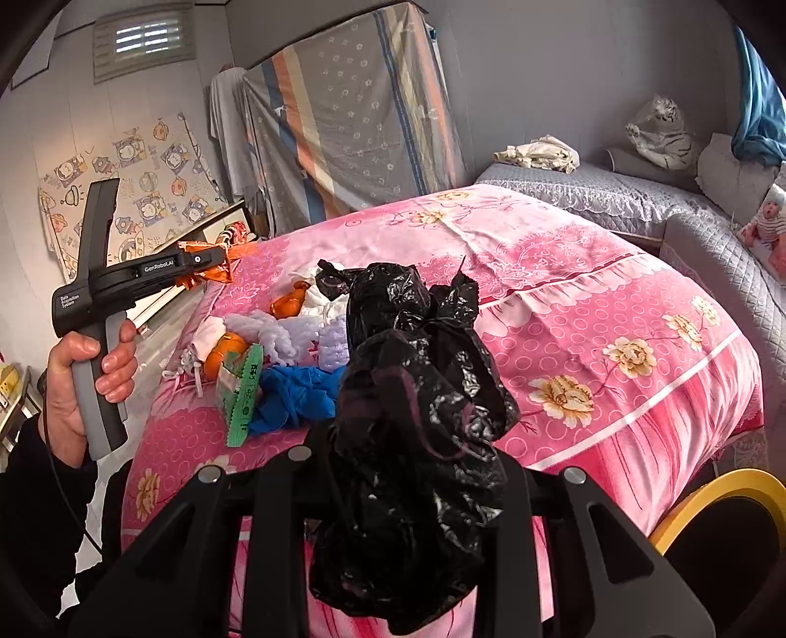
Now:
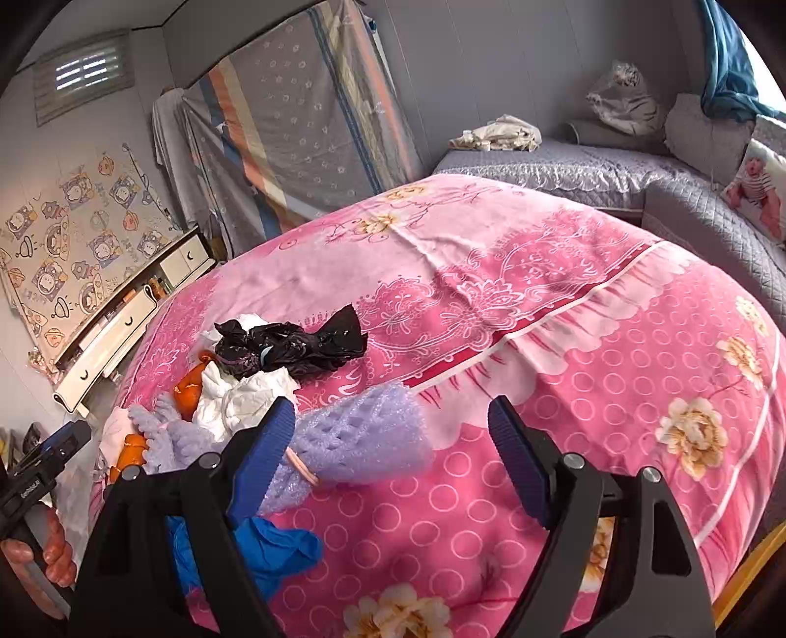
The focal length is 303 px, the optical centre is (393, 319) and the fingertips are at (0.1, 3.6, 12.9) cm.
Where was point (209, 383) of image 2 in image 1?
[312, 296]
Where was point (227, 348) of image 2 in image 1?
[327, 277]
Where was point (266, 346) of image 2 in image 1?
[356, 279]
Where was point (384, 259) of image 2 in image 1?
[436, 241]
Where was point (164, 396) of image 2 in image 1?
[259, 311]
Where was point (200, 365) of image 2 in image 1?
[297, 290]
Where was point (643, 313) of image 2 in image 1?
[611, 292]
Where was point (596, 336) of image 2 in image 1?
[573, 299]
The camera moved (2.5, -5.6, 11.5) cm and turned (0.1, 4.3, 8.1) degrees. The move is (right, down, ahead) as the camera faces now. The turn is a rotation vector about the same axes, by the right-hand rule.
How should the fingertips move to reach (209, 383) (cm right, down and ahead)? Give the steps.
In image 1: (312, 296)
Lens distortion: too large to triangulate
Depth ≈ 18.8 cm
Right of the camera ≈ -13.4 cm
Down from the camera ≈ 4.7 cm
Offset = (right, down, depth) - fingertips = (-13.4, 4.7, 18.8) - (0.1, 3.6, 12.9) = (-13.5, 1.1, 5.9) cm
Would the fingertips close on that exact spot? no
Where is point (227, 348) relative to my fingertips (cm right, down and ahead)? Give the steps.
In image 1: (327, 277)
Lens distortion: too large to triangulate
Depth ≈ 20.8 cm
Right of the camera ≈ -12.8 cm
Down from the camera ≈ 2.3 cm
Offset = (right, down, depth) - fingertips = (-12.8, 2.3, 20.8) - (0.1, 3.6, 12.9) = (-12.9, -1.3, 7.9) cm
Would the fingertips close on that exact spot? no
